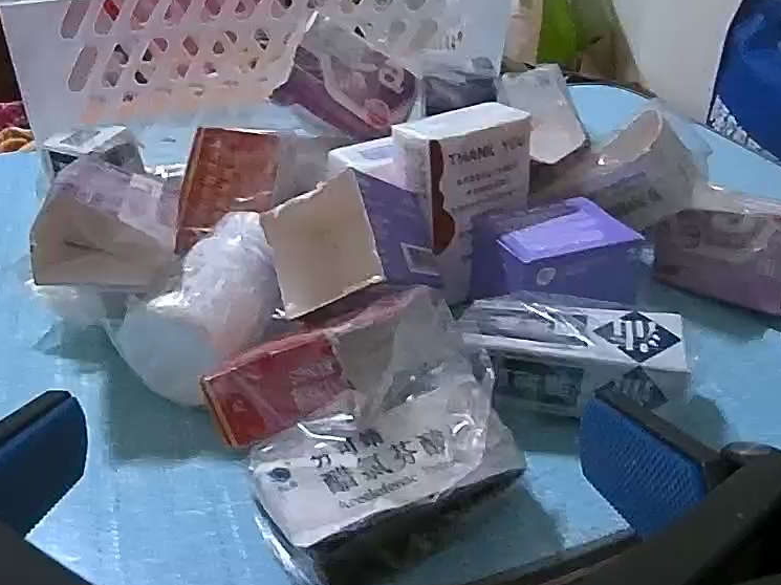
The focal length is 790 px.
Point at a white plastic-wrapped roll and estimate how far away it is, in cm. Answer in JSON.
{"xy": [217, 307], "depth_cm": 24.1}
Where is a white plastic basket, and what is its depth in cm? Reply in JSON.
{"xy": [176, 23], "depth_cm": 35.1}
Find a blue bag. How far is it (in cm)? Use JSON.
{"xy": [771, 104], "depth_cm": 70.4}
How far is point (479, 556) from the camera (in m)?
0.191
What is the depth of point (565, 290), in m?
0.269
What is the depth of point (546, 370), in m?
0.231
